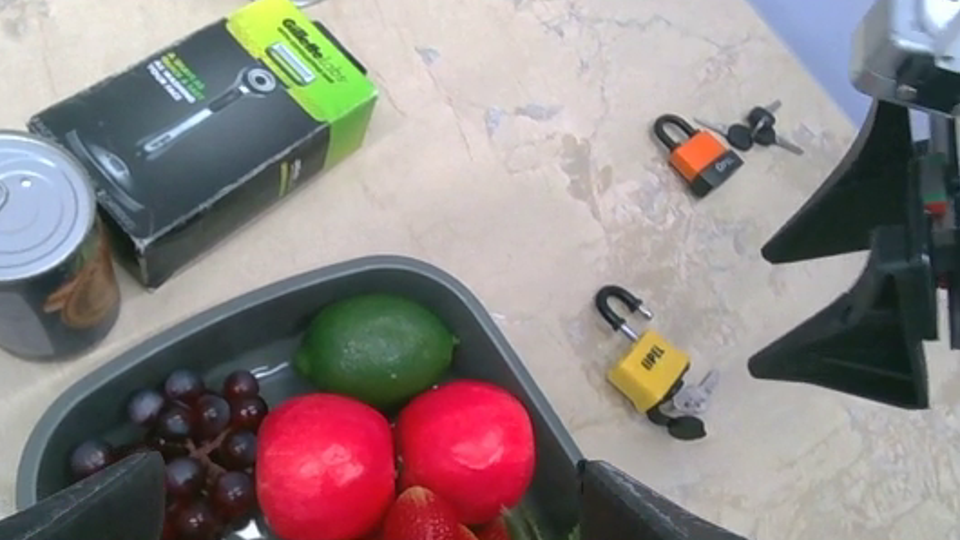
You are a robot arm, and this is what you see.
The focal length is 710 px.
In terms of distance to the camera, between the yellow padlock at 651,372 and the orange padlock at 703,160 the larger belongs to the orange padlock.
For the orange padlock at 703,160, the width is 4.1 cm.
